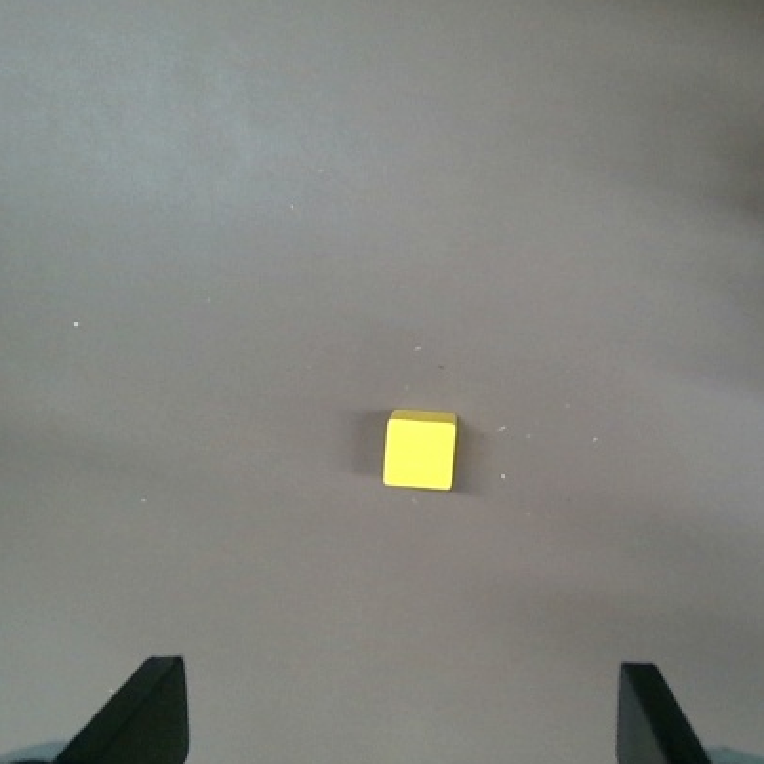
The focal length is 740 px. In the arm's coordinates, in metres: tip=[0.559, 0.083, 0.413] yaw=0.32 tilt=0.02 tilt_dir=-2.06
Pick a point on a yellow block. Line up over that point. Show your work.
Yellow block: pixel (422, 439)
Where the gripper would land: (446, 429)
Error right in the picture ≈ -0.018 m
Error up in the picture ≈ -0.007 m
Picture right, in the arm's axes = (cos(yaw), sin(yaw)) = (cos(0.32), sin(0.32)) = (0.949, 0.315)
Picture up, in the arm's axes = (-sin(yaw), cos(yaw)) = (-0.315, 0.949)
Move = error right × picture right + error up × picture up = -0.018 × (0.949, 0.315) + (-0.007) × (-0.315, 0.949) = (-0.015, -0.012) m
Target = tip + move = (0.559, 0.083) + (-0.015, -0.012) = (0.544, 0.071) m
Distance to move = √((-0.015)² + (-0.012)²) = 0.019 m
Lined up before the move (within 0.02 m)? 0.019 < 0.02, so yes
